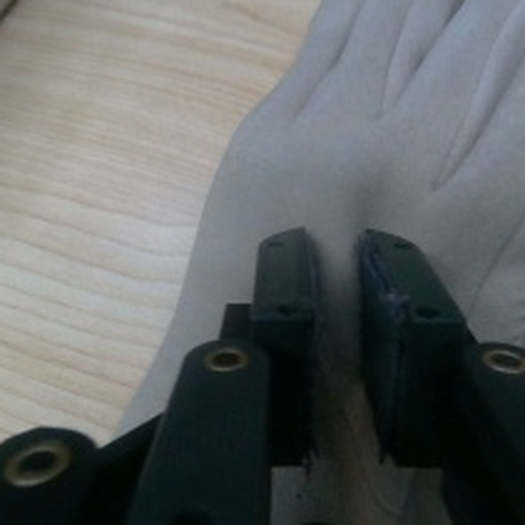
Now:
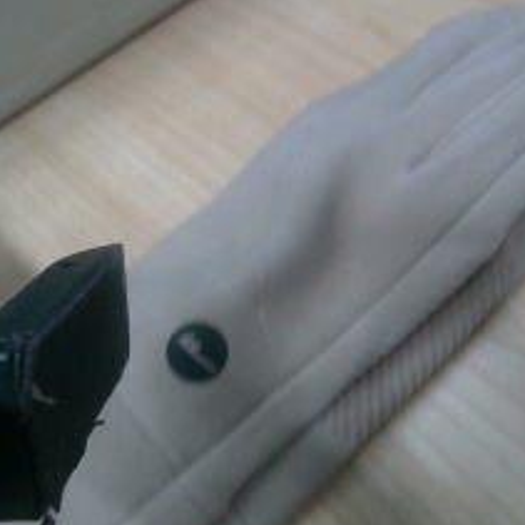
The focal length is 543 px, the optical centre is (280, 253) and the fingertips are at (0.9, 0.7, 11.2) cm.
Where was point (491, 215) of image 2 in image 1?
out of view
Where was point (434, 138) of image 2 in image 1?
[452, 139]
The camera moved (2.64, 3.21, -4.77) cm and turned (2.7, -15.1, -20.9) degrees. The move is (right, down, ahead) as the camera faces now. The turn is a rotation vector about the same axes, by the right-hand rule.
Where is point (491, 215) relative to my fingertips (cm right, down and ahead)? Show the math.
Match in image 1: out of view, so can't triangulate
Depth ≈ 14.2 cm
Right of the camera = (x − centre x) × depth ÷ focal length = (491 − 280) × 14.2 ÷ 543 = 5.5 cm
Down from the camera = (y − centre y) × depth ÷ focal length = (215 − 253) × 14.2 ÷ 543 = -1.0 cm
Offset = (right, down, depth) − fingertips = (5.5, -1.0, 14.2) − (0.9, 0.7, 11.2) = (4.6, -1.7, 3.0) cm
Is that point where the fingertips would close? no
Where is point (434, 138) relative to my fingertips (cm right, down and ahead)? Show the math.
Match in image 1: (452, 139)
Lens distortion: small
Corrected for the turn = (452, 139) rotated by (-2.7, 15.1, 20.9) degrees = (654, 257)
Disparity in x = 654 − 434 = 220 px
Pixels from centre = 654 − 280 = 374 px
Depth = (focal length × move right − pixels from centre × move ahead) ÷ disparity = (543 × 2.64 − 374 × (-4.77)) ÷ 220 = (1433.52 − (-1783.98)) ÷ 220 = 3217.5 ÷ 220 = 14.6 cm
Right of the camera = (x − centre x) × depth ÷ focal length = (434 − 280) × 14.6 ÷ 543 = 4.1 cm
Down from the camera = (y − centre y) × depth ÷ focal length = (138 − 253) × 14.6 ÷ 543 = -3.1 cm
Offset = (right, down, depth) − fingertips = (4.1, -3.1, 14.6) − (0.9, 0.7, 11.2) = (3.2, -3.8, 3.4) cm
Is that point where the fingertips would close? no
